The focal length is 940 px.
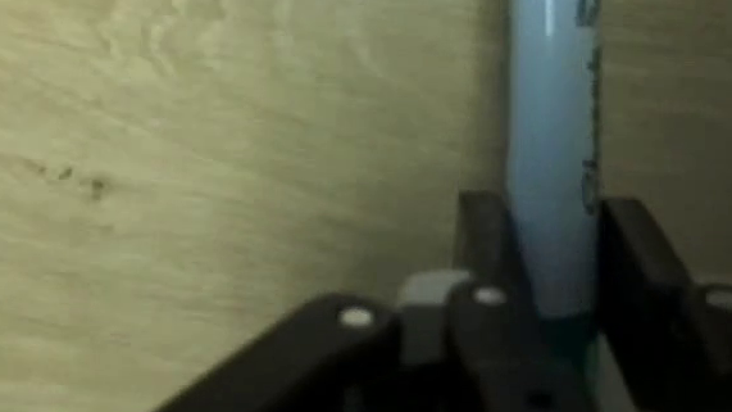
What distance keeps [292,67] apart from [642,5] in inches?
3.70

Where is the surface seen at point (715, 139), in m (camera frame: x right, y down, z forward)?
(0.093, -0.018, 0.250)

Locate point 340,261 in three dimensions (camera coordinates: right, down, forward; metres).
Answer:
(-0.008, 0.016, 0.283)

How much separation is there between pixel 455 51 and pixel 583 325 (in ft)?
0.363

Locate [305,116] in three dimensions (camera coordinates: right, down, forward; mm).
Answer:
(-17, -25, 264)

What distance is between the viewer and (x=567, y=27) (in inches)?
5.92

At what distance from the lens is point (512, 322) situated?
0.122 meters

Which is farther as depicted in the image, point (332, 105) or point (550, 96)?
point (332, 105)

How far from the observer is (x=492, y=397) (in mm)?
99

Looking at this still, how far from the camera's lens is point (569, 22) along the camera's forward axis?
0.150 m

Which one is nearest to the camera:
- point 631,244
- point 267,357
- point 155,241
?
point 267,357

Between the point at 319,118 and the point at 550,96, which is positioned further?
the point at 319,118

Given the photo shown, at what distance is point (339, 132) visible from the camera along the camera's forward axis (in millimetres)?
265

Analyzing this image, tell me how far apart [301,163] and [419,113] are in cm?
3.8

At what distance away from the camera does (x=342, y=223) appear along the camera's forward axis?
0.911ft

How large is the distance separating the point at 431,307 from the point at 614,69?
0.444 feet

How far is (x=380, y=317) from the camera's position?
0.121 metres

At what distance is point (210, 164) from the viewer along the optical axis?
0.904ft

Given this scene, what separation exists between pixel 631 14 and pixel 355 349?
6.21 inches

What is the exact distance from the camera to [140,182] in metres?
0.282

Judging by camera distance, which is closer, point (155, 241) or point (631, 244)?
point (631, 244)

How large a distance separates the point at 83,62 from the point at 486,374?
199 mm

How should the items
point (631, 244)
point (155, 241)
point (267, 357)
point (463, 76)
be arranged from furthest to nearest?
point (155, 241)
point (463, 76)
point (631, 244)
point (267, 357)
